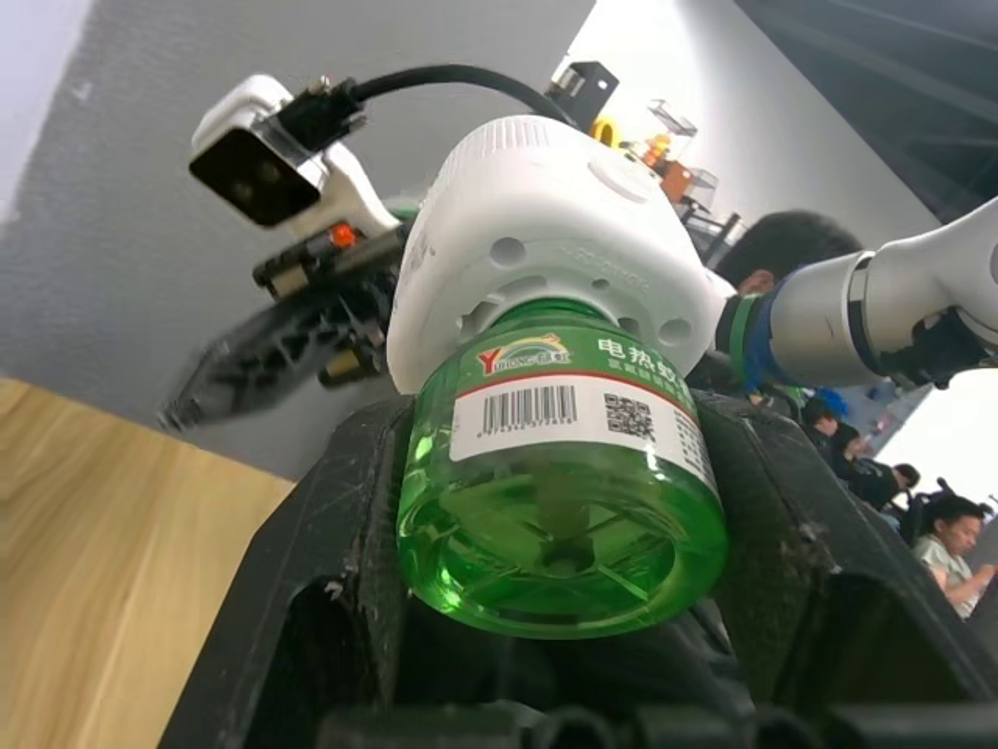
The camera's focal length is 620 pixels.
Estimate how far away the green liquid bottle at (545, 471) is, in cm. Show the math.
True size ≈ 3.6 cm
Edge pixels: (401, 496), (702, 446)
Apparent size = √((702 - 401)² + (496 - 446)²) = 305 px
Distance from the camera = focal length · true size / apparent size = 620 · 3.6 / 305 = 7.3 cm
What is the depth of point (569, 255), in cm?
10.1
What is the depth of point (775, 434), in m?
0.07
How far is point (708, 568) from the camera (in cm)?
7.5
